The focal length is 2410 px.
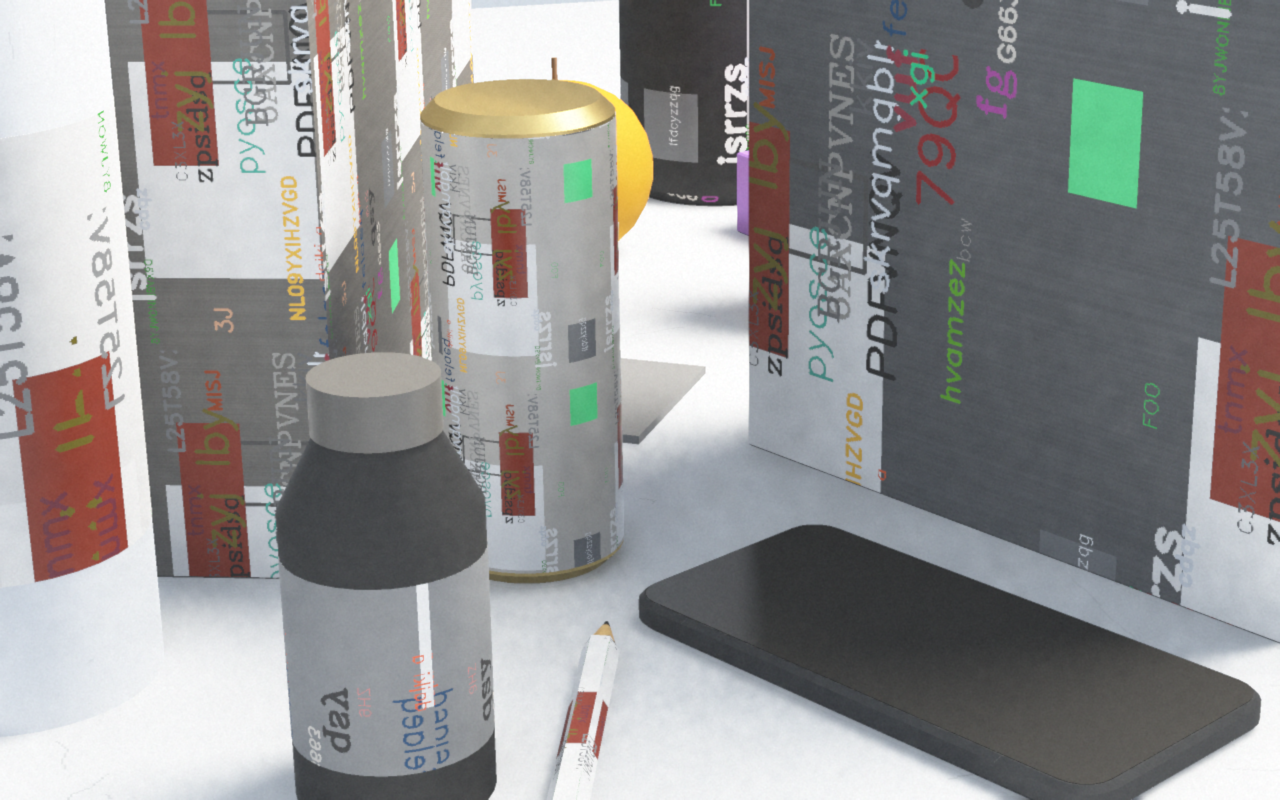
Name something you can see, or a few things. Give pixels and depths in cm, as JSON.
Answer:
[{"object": "bottle", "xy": [385, 593], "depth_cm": 52.9}, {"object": "phone", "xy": [954, 665], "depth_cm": 60.7}]

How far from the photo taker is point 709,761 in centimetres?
57.9

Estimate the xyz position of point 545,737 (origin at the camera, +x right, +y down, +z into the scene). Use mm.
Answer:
(-23, 83, 592)

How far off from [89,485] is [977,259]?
10.03 inches

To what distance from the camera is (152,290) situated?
655 mm

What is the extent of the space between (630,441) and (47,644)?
9.40 inches

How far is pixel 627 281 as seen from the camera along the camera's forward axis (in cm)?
94.4

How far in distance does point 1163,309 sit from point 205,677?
0.268m

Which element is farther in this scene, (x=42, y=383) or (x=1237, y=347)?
(x=1237, y=347)

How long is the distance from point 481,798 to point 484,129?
0.178m

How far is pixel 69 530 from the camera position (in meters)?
0.587

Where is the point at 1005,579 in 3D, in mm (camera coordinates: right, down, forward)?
(102, 50, 675)

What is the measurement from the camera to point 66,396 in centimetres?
57.8

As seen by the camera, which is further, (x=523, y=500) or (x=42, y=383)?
(x=523, y=500)

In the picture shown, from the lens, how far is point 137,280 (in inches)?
25.77

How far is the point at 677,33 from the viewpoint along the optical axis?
1017mm

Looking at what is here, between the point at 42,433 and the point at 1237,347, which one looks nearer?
the point at 42,433

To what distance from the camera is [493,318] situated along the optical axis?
647 mm
